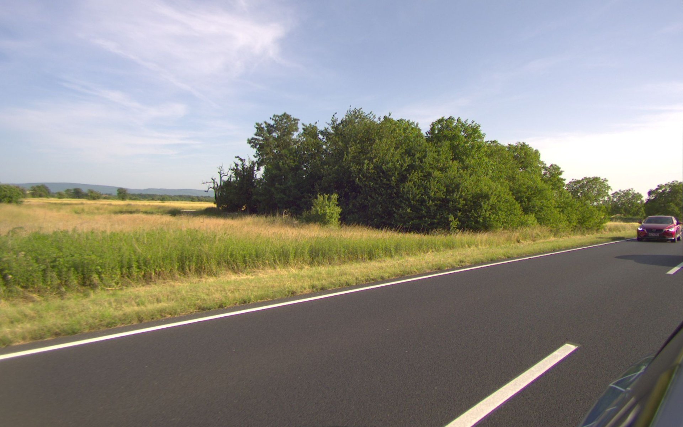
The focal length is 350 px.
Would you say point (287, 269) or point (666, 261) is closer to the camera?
point (287, 269)

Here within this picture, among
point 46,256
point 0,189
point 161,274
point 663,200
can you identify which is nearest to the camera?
point 46,256

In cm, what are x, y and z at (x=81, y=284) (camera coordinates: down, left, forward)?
(172, 606, 837)

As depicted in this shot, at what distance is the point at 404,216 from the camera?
2965 cm

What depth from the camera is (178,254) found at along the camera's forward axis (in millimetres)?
9974

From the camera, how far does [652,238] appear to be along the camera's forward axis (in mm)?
20687

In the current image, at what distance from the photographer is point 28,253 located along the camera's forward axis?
809 centimetres

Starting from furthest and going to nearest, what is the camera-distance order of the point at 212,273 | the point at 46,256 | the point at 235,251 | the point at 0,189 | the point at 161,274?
the point at 0,189
the point at 235,251
the point at 212,273
the point at 161,274
the point at 46,256

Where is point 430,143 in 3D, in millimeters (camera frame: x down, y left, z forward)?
(-5743, -8446, 31791)

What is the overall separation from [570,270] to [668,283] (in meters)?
1.92

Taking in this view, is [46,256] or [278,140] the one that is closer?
[46,256]

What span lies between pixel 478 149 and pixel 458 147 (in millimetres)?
2275

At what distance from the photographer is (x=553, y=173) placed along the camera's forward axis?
47.9 m

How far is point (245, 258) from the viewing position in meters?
11.1

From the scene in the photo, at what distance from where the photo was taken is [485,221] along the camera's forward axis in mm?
26385

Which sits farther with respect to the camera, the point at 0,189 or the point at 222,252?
the point at 0,189

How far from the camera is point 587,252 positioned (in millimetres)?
13199

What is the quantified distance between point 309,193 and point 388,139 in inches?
364

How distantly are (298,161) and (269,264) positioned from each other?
32685mm

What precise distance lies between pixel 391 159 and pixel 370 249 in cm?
1843

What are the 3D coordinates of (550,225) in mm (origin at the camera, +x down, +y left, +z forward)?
(1217, -16443, 27142)

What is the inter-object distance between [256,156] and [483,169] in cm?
3920

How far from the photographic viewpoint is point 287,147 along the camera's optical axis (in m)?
47.0
